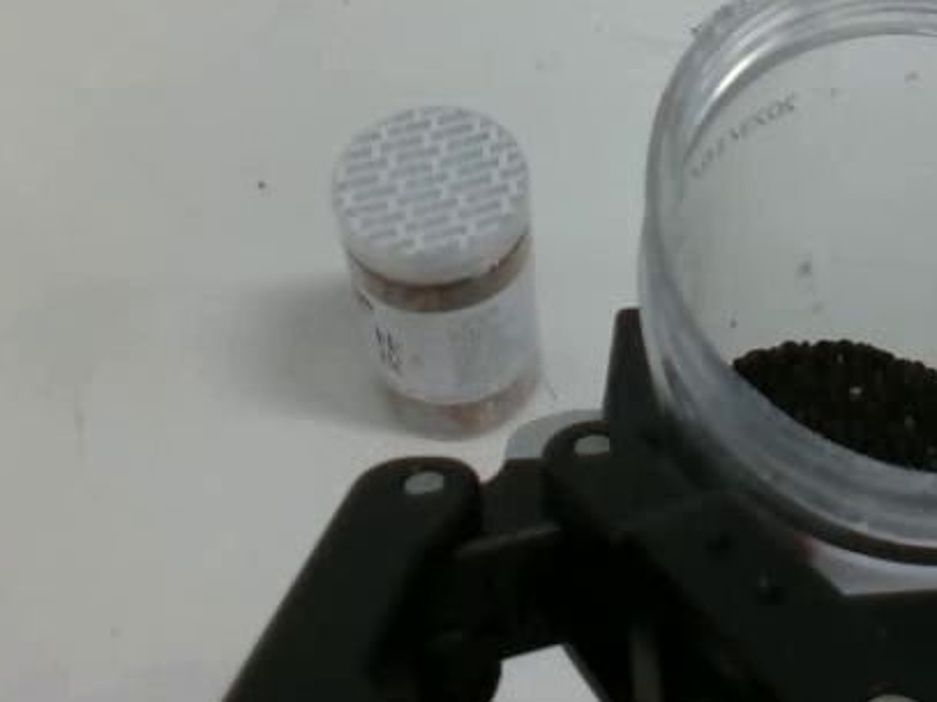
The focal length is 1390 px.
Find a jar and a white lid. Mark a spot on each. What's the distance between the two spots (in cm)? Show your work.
Jar: at (931, 153), depth ≈ 19.6 cm
White lid: at (432, 181), depth ≈ 45.1 cm
Offset in the image plane ≈ 11.0 cm
Depth offset = 45.1 - 19.6 = 25.5 cm
Distance = √(offset in the image plane² + depth offset²) = √(11.0² + 25.5²) = 27.8 cm
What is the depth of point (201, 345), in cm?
54.8
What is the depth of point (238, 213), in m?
0.590
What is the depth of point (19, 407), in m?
0.530
